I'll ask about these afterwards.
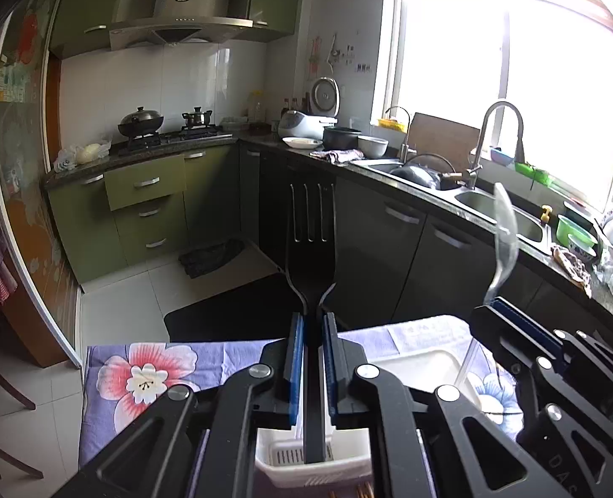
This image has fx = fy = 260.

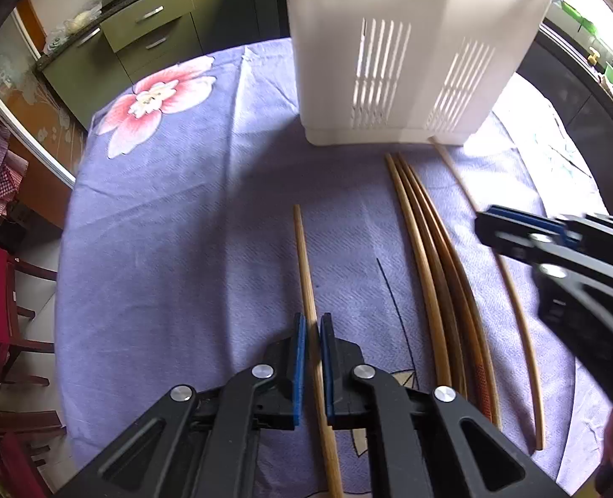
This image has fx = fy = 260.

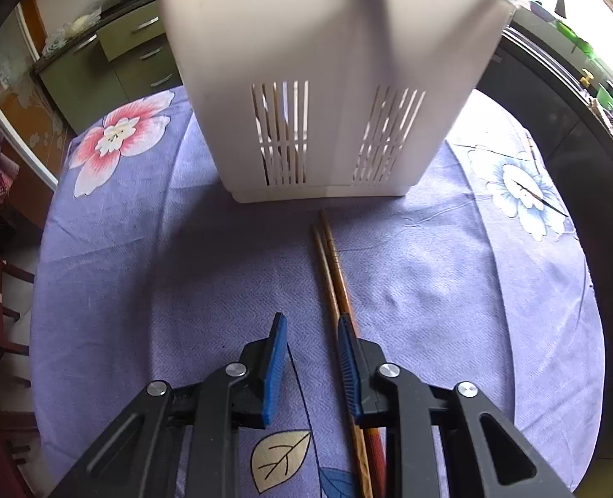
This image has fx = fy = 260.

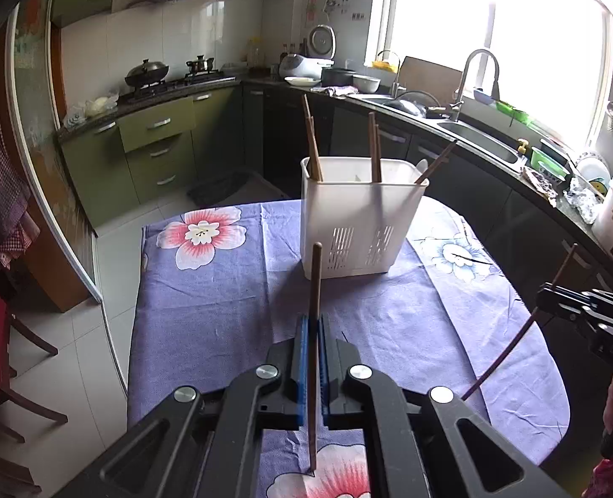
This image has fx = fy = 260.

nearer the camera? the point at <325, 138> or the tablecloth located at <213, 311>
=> the tablecloth located at <213, 311>
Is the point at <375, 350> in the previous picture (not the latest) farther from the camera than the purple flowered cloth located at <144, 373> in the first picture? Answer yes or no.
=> no
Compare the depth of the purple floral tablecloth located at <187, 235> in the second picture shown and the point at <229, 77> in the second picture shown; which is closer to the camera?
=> the purple floral tablecloth located at <187, 235> in the second picture shown
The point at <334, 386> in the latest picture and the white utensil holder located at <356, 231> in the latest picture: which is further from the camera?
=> the white utensil holder located at <356, 231> in the latest picture
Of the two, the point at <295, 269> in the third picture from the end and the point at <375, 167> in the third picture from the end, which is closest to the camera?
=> the point at <295, 269> in the third picture from the end
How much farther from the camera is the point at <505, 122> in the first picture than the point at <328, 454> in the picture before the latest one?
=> 29.7 inches
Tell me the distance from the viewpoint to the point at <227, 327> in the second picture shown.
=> about 5.2 inches
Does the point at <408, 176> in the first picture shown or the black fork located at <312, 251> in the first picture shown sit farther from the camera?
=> the point at <408, 176> in the first picture shown
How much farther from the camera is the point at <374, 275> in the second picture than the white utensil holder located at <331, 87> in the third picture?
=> 1.8 inches
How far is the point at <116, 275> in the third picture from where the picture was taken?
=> about 6.1 inches
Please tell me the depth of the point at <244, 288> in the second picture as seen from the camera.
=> about 5.5 inches
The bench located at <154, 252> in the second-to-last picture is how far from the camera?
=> about 6.4 inches
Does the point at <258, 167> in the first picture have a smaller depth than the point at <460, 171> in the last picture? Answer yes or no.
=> no
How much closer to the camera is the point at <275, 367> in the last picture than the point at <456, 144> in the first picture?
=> 36.6 inches
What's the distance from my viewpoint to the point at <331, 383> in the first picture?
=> about 3.0 inches
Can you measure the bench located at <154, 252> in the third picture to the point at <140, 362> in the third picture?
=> about 3.1 inches
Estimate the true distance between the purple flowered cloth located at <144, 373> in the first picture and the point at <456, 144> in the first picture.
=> about 53.6 inches
